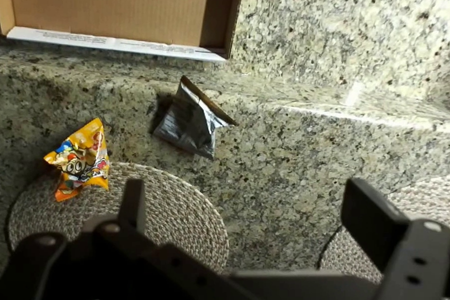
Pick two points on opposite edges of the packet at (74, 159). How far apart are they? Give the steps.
Physical size ≈ 7.0 cm
Edges: (55, 165), (106, 152)
Apparent size = √((106 − 55)² + (165 − 152)²) = 53 px
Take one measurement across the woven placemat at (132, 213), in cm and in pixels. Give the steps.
Physical size ≈ 33.7 cm
Edges: (15, 200), (223, 223)
Apparent size = √((223 − 15)² + (223 − 200)²) = 209 px
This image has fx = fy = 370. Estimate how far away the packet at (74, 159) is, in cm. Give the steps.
Depth = focal length × physical size / apparent size = 370 × 7.0 / 53 = 48.9 cm
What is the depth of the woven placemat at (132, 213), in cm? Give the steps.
Depth = focal length × physical size / apparent size = 370 × 33.7 / 209 = 59.7 cm
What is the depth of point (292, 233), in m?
0.629
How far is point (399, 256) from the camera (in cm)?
9.5
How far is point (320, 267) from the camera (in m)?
0.677
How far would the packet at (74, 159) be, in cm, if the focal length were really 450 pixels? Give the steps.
Depth = focal length × physical size / apparent size = 450 × 7.0 / 53 = 59.4 cm
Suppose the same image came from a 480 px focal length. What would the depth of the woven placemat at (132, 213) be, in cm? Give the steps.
Depth = focal length × physical size / apparent size = 480 × 33.7 / 209 = 77.4 cm
